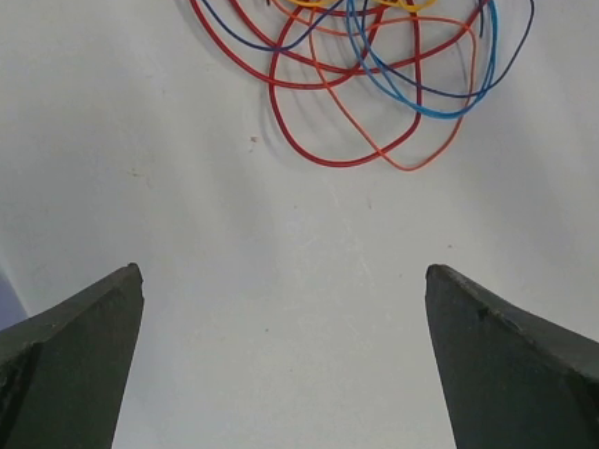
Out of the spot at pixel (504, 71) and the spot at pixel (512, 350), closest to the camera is the spot at pixel (512, 350).
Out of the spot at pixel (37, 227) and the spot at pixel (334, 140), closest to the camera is the spot at pixel (37, 227).
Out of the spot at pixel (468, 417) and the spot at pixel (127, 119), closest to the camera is the spot at pixel (468, 417).
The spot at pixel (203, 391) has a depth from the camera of 30.8 centimetres.
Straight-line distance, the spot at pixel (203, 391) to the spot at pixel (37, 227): 12.8 centimetres.
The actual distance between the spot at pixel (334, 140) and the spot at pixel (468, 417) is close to 23.1 centimetres.
